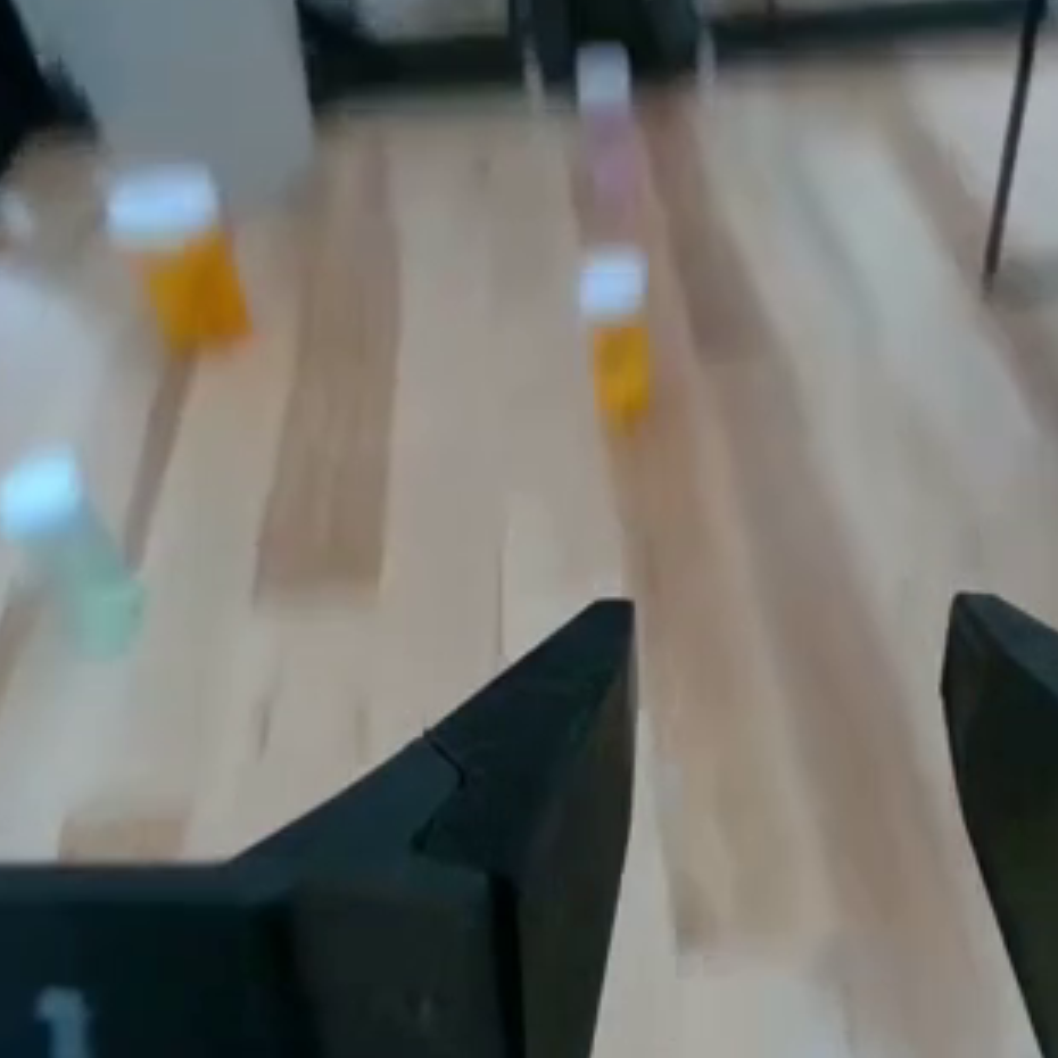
In image terms, the vertical direction the white cap at (42, 486) must move to reach the orange bottle at (165, 199) is up.
to get centred horizontally in the frame, the orange bottle at (165, 199) needs to go right.
